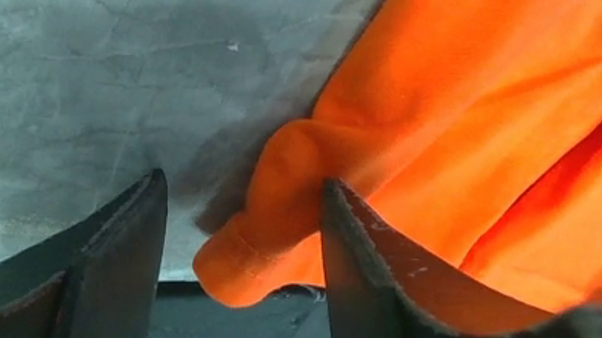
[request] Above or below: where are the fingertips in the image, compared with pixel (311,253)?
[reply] In the image, the fingertips are above pixel (311,253).
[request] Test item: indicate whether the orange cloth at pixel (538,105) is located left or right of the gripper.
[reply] Going by the photo, right.
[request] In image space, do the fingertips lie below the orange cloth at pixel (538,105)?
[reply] Yes.
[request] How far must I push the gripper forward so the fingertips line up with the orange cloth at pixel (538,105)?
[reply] Looks like 2.6 centimeters.
